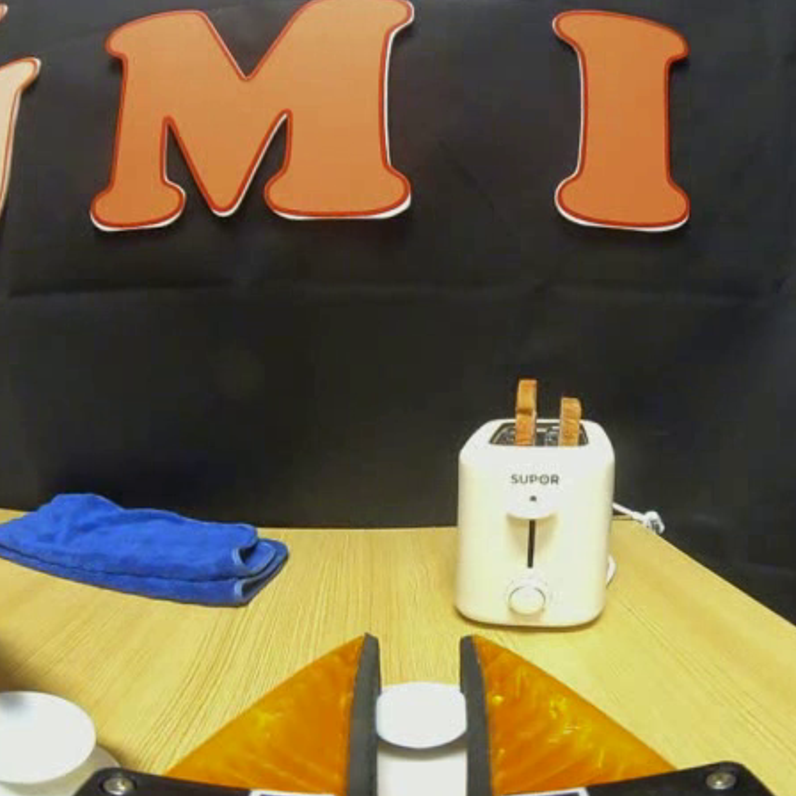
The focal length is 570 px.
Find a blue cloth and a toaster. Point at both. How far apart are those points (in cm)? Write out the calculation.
Blue cloth: pixel (127, 549), depth ~ 56.0 cm
Toaster: pixel (537, 487), depth ~ 42.7 cm
Offset across the image ~ 43.1 cm
Depth offset = 56.0 - 42.7 = 13.3 cm
Total distance = sqrt(offset across the image**2 + depth offset**2) = sqrt(43.1**2 + 13.3**2) = 45.1 cm
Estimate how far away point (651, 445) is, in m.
0.69
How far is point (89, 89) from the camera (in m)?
0.57
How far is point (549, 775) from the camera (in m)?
0.08
